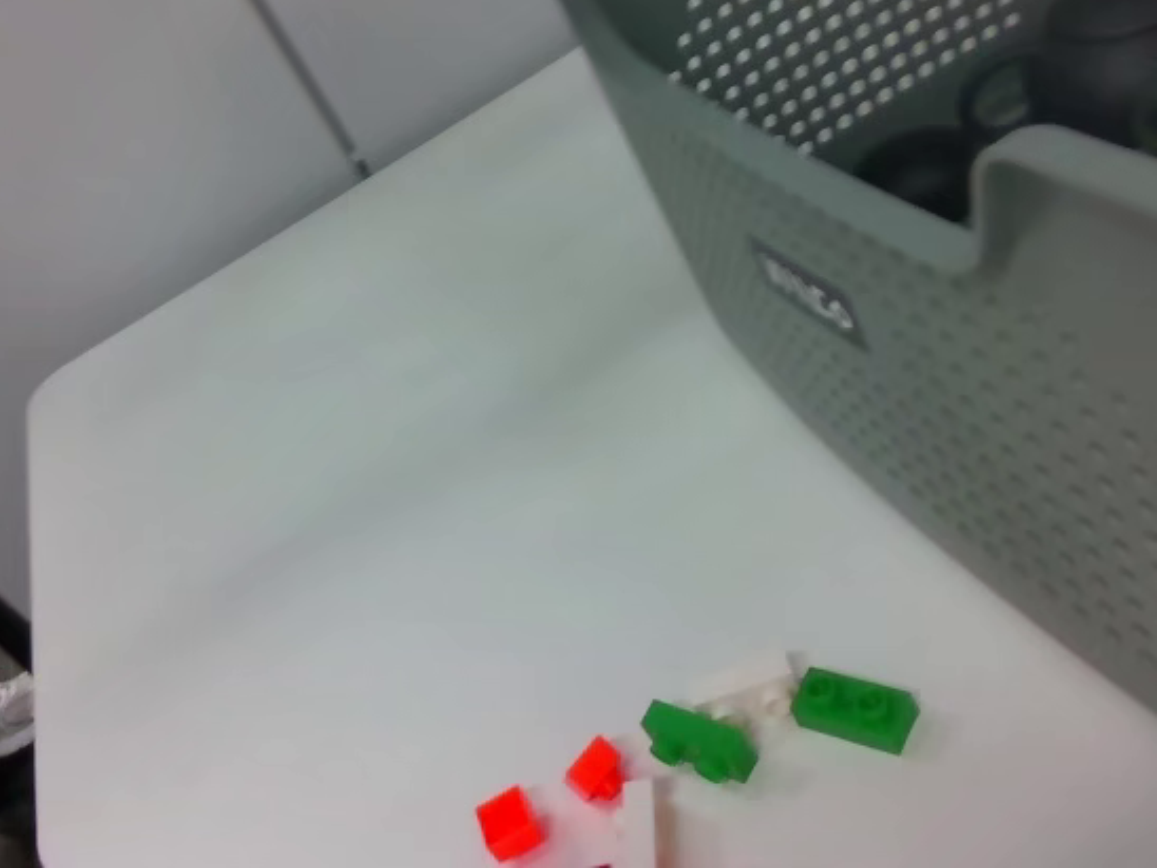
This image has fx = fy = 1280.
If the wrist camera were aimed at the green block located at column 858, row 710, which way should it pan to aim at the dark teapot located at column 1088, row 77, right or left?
right
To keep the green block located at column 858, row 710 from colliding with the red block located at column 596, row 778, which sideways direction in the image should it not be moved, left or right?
left
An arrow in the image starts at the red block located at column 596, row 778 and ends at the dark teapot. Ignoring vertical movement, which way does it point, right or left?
right
